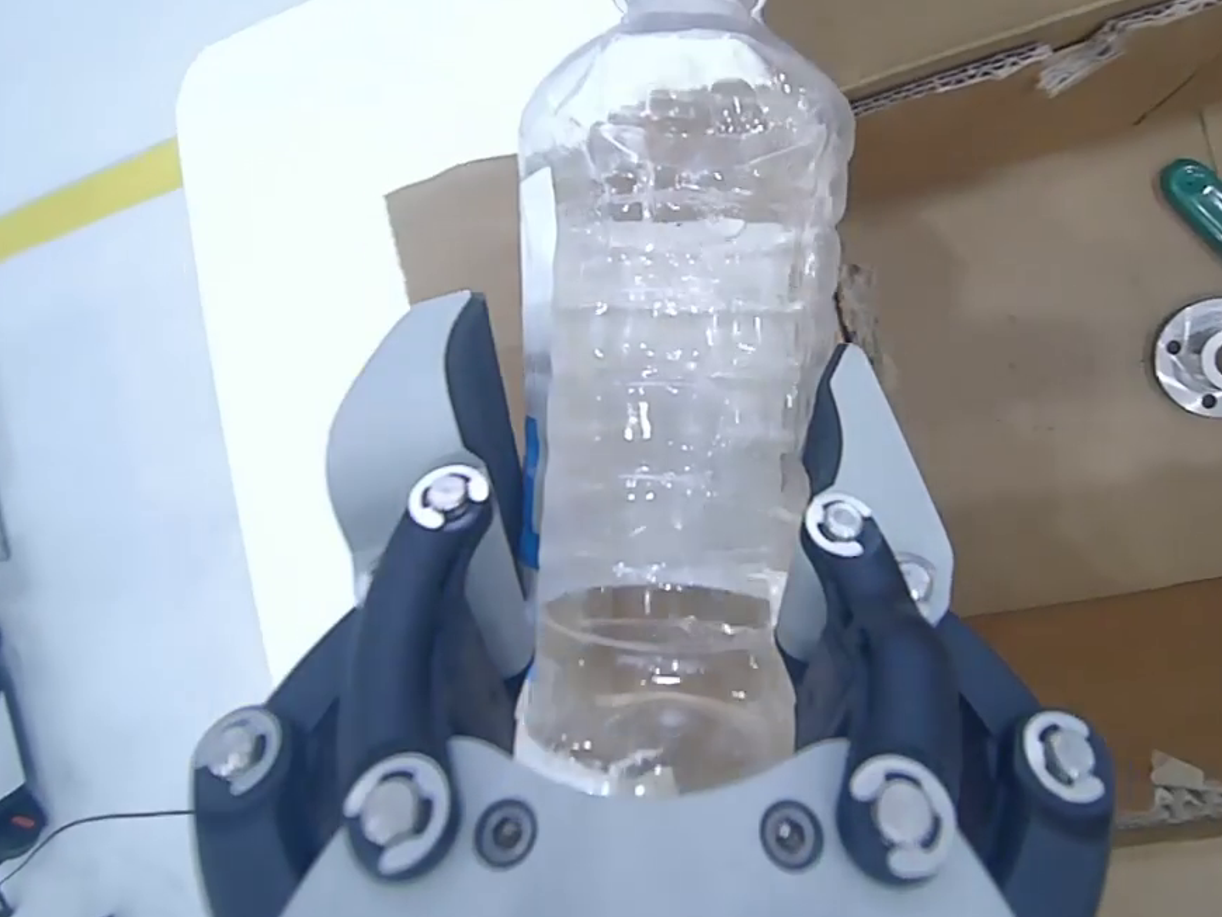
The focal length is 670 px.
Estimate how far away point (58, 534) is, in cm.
139.6
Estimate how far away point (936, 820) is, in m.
0.060
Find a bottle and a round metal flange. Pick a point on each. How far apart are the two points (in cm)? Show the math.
Bottle: pixel (683, 155), depth ≈ 11.4 cm
Round metal flange: pixel (1219, 351), depth ≈ 30.6 cm
Offset across the image ≈ 26.3 cm
Depth offset = 30.6 − 11.4 = 19.2 cm
Straight-line distance = √(offset across the image² + depth offset²) = √(26.3² + 19.2²) = 32.6 cm
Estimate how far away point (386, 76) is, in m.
0.432
